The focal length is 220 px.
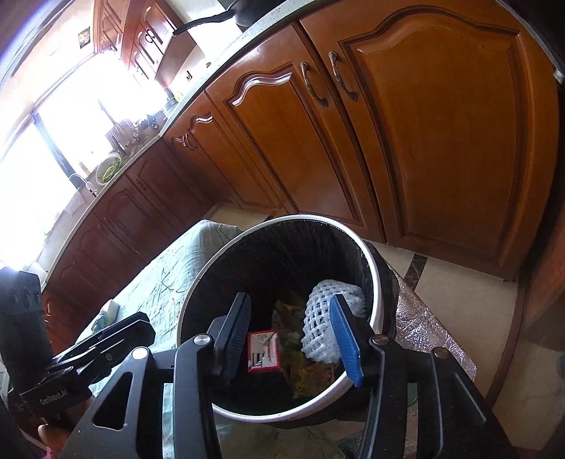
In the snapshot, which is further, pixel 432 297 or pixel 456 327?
pixel 432 297

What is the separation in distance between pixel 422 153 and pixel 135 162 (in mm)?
1594

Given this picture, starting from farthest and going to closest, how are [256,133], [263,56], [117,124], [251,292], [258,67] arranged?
[117,124]
[256,133]
[258,67]
[263,56]
[251,292]

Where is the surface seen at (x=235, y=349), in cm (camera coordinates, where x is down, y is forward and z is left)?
(4.6, 8.4, 2.2)

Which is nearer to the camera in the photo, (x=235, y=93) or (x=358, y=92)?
(x=358, y=92)

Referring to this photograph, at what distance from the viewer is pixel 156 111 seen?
136.4cm

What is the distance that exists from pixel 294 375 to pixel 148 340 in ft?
0.533

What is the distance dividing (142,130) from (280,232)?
6.307 feet

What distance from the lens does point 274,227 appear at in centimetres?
24.6

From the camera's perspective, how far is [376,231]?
2.165ft

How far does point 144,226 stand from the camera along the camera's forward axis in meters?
1.326

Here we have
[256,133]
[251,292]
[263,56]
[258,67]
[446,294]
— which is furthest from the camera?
[256,133]

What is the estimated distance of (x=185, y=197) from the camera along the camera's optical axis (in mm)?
1481

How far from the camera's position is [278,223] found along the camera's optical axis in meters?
0.241

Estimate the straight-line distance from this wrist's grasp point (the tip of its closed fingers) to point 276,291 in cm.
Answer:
15.1

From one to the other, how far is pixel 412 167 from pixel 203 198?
1.510 meters

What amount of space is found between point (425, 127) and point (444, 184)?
13.6cm

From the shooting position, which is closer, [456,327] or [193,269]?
[193,269]

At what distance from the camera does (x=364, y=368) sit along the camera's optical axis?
0.068 meters

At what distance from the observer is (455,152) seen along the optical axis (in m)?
0.294

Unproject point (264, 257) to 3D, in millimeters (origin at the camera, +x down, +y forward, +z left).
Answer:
(18, 264, 28)

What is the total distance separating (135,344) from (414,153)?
51.3 centimetres

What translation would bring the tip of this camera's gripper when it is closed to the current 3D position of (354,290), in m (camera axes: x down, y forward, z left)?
(0.012, 0.076, -0.065)

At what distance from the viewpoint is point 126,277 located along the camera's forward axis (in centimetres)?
129.5

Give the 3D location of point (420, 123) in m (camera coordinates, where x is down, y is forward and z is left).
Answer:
(-0.222, 0.304, -0.248)

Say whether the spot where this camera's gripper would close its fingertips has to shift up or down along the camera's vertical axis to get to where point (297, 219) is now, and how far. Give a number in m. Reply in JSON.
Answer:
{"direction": "up", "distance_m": 0.061}

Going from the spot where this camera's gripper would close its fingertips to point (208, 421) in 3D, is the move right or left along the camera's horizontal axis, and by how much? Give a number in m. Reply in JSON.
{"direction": "left", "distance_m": 0.024}
